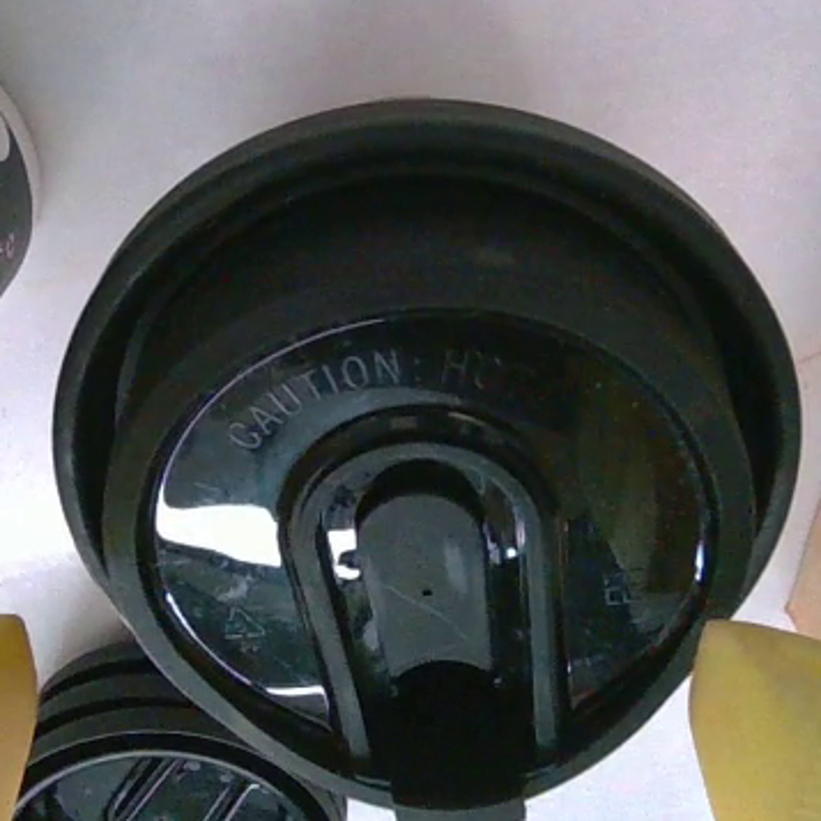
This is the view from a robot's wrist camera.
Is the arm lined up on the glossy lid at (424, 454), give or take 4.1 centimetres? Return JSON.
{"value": true}
